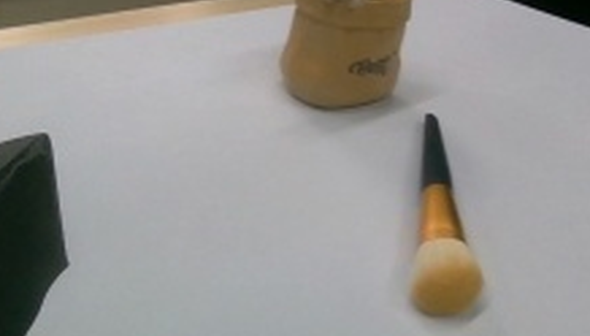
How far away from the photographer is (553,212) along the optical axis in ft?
1.051

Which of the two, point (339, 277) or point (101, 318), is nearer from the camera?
point (101, 318)

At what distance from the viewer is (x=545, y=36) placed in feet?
1.866

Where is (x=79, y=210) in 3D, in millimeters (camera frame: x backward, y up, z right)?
(-282, -20, -104)

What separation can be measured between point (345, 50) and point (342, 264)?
0.156 metres

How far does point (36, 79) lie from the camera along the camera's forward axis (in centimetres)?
39.0

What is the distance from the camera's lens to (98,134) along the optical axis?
1.120 feet

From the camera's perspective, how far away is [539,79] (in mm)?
476

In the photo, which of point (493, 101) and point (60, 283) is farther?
point (493, 101)

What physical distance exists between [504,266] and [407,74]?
0.703 feet

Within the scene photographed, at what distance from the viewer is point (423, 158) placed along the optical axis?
0.338 metres

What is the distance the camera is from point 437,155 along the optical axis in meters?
0.334

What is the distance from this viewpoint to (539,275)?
27.8 cm

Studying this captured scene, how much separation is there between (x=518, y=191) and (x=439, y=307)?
0.119 meters

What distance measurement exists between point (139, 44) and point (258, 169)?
0.639 ft

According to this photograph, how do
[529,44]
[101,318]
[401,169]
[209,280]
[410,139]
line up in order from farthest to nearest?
[529,44] → [410,139] → [401,169] → [209,280] → [101,318]

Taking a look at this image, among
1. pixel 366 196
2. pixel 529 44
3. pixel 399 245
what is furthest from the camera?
pixel 529 44

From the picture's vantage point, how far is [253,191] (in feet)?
1.014

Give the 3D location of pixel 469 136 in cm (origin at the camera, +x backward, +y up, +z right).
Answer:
(-38.2, 2.1, 11.3)

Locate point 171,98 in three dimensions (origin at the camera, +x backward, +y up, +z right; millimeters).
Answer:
(-388, 46, -82)

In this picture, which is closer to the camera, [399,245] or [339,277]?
[339,277]

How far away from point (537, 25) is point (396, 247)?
41.2cm

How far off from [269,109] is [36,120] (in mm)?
145
